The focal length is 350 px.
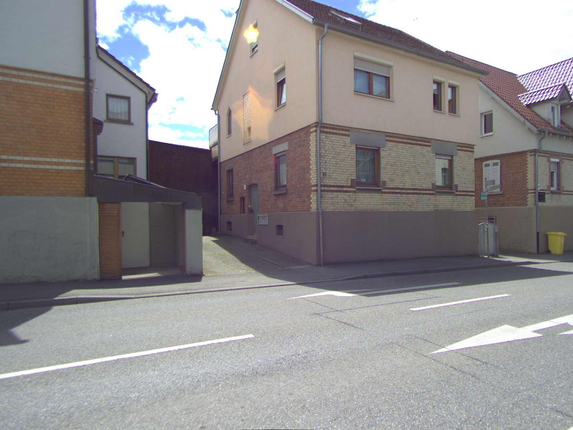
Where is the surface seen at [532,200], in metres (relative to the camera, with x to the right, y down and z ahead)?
(12.54, -0.70, 18.30)

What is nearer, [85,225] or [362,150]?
[85,225]

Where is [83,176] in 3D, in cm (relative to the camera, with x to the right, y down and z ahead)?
(-465, -86, 799)

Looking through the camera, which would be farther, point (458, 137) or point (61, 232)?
point (458, 137)

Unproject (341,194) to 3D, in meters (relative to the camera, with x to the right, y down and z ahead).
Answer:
(1.87, -0.68, 12.04)

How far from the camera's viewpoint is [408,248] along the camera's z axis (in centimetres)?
1360

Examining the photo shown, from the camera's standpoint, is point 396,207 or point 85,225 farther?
point 396,207

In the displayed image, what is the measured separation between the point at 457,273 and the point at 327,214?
416 cm

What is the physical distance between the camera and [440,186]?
579 inches

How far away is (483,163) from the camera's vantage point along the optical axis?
2035cm

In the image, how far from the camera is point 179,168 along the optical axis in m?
19.7

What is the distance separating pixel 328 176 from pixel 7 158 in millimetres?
8539

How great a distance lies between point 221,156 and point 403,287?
1313 cm

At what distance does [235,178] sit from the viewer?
17.2 metres

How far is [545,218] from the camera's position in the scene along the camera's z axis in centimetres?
1895

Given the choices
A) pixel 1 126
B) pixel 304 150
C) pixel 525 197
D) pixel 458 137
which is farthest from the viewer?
pixel 525 197

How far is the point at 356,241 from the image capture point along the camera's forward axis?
12279mm

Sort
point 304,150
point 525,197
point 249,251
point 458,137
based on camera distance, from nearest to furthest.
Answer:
point 304,150
point 249,251
point 458,137
point 525,197

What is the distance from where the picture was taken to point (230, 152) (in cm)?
1761

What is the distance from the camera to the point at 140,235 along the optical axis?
1071 cm

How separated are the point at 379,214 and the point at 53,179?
9.96 meters

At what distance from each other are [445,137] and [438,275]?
7.20 m

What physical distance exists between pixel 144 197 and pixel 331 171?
5.98m
